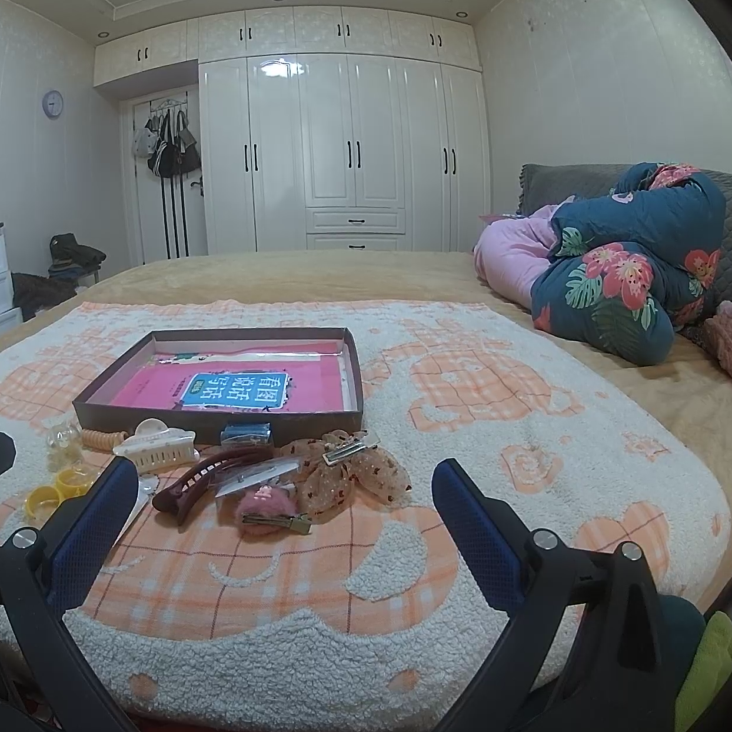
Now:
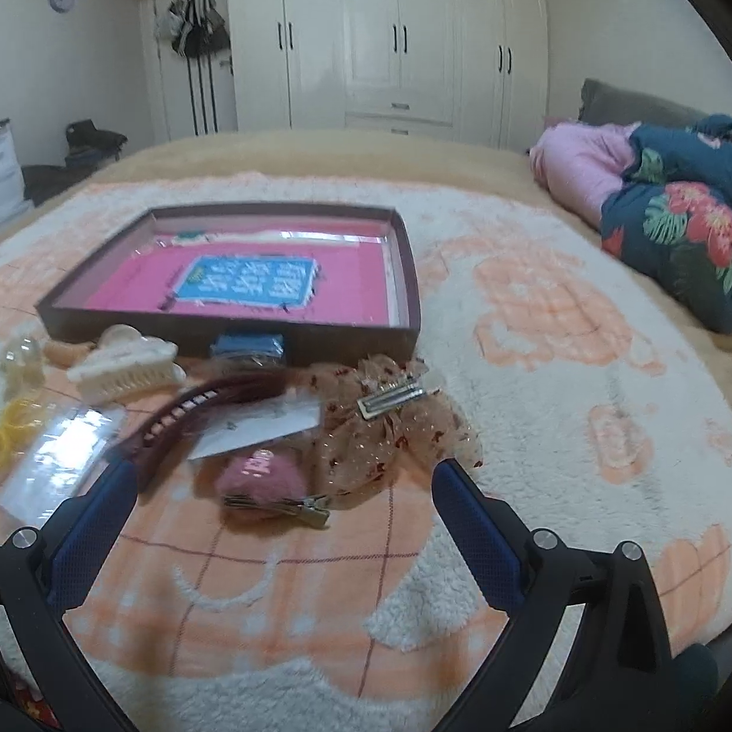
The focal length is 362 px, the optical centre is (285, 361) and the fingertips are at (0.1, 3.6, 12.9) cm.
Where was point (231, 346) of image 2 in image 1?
[234, 432]
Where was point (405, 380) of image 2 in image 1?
[352, 441]
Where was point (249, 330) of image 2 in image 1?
[246, 421]
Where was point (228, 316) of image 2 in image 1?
[229, 412]
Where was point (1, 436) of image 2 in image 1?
[57, 493]
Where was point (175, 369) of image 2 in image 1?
[192, 450]
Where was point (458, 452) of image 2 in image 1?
[392, 480]
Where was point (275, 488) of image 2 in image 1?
[275, 506]
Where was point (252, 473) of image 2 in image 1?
[260, 498]
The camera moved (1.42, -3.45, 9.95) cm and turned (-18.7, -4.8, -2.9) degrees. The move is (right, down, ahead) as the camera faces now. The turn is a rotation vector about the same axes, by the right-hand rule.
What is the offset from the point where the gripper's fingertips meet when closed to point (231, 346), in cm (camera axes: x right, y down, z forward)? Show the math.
In image 1: (234, 432)
Lens distortion: small
Without the rotation = (234, 432) rotated by (18.7, 4.8, 2.9) degrees = (265, 311)
Shift in y = 311 - 346 = -35 px
Pixels from centre = 311 - 361 = -50 px
Depth = (focal length * move down - pixels from centre * move ahead) / shift = (362 * (-3.45) - (-50) * 9.95) / (-35) = (-1248.9 - (-497.5)) / (-35) = -751.4 / (-35) = 21.5 cm
Right of the camera = (x - centre x) * depth / focal length = (231 - 285) * 21.5 / 362 = -3.2 cm
Down from the camera = (y - centre y) * depth / focal length = (346 - 361) * 21.5 / 362 = -0.9 cm
From the fingertips = (right, down, depth) - fingertips = (-3.2, -0.9, 21.5) - (0.1, 3.6, 12.9) = (-3.3, -4.5, 8.6) cm
Between the fingers? no
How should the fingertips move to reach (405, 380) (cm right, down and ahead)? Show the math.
In image 1: (352, 441)
Lens distortion: small
Without the rotation = (352, 441) rotated by (18.7, 4.8, 2.9) degrees = (381, 326)
Shift in y = 326 - 380 = -54 px
Pixels from centre = 326 - 361 = -35 px
Depth = (focal length * move down - pixels from centre * move ahead) / shift = (362 * (-3.45) - (-35) * 9.95) / (-54) = (-1248.9 - (-348.25)) / (-54) = -900.65 / (-54) = 16.7 cm
Right of the camera: about 5.7 cm
Down from the camera: about 0.9 cm
From the fingertips = (right, down, depth) - fingertips = (5.7, 0.9, 16.7) - (0.1, 3.6, 12.9) = (5.6, -2.7, 3.8) cm
Between the fingers? no
